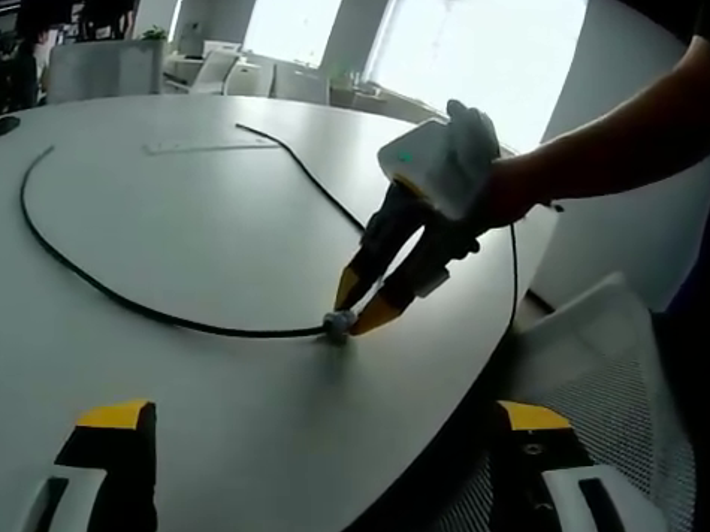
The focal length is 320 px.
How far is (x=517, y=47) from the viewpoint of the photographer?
5.999ft

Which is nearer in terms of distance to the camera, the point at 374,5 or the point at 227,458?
the point at 227,458

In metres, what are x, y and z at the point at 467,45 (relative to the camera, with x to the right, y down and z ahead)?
(1.016, -1.872, 2.109)

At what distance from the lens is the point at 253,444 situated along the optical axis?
0.175m

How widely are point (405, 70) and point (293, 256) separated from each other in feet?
9.674

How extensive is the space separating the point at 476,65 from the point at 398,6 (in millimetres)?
1108

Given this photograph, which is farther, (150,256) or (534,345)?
(534,345)

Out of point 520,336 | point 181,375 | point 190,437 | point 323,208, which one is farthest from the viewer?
point 323,208

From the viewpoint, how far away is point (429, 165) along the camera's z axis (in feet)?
0.624

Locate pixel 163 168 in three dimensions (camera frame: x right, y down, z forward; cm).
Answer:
(-29.9, -15.7, 41.6)

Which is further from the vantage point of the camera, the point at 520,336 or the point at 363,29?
the point at 363,29

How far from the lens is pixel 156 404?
166 mm

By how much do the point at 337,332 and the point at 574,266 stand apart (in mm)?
2399

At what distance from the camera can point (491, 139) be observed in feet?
0.573

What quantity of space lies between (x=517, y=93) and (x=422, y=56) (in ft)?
3.229

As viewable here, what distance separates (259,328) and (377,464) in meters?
0.146

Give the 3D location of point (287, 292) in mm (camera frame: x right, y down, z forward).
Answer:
(-65, 26, 303)

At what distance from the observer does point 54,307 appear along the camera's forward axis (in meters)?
0.174

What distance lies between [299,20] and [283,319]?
4.456m

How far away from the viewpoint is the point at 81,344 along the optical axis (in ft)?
0.548

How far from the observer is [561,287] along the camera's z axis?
208.8 cm

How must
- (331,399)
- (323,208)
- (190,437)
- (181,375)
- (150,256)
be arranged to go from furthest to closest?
(323,208) → (150,256) → (331,399) → (181,375) → (190,437)

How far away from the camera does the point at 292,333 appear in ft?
0.835
